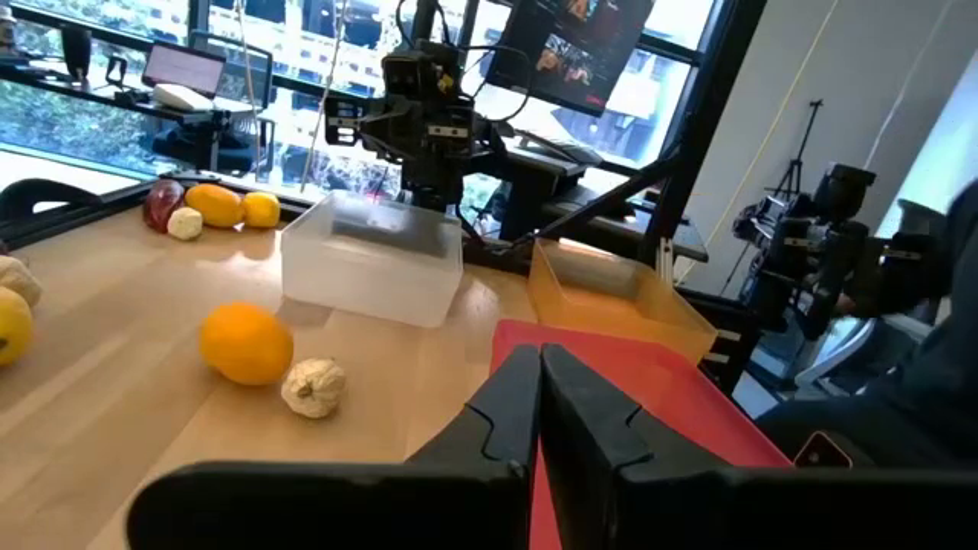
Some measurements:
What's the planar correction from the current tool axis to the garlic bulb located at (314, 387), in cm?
left by 13.3 cm, down by 12.8 cm
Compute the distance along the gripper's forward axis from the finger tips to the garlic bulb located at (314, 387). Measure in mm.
approx. 193 mm
